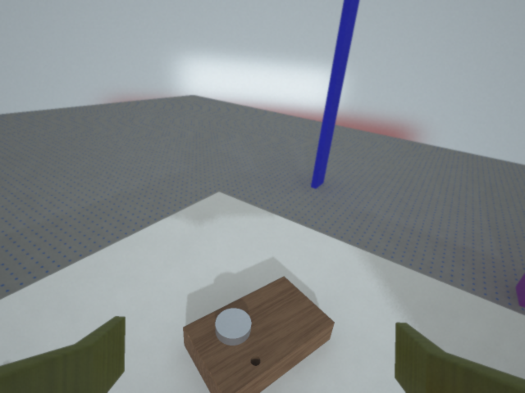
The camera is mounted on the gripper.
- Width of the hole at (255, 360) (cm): 0.7 centimeters
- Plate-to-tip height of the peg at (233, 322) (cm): 0.8 centimeters
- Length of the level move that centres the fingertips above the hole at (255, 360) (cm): 5.4 centimeters
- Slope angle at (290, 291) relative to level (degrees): 0 deg
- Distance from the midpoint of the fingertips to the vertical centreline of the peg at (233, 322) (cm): 7.9 centimeters
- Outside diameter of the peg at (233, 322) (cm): 2.7 centimeters
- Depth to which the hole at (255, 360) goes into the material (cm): 0.8 centimeters
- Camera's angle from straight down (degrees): 63 deg
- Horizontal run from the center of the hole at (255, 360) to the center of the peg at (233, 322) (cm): 3.0 centimeters
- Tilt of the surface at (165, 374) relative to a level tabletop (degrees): 0 deg
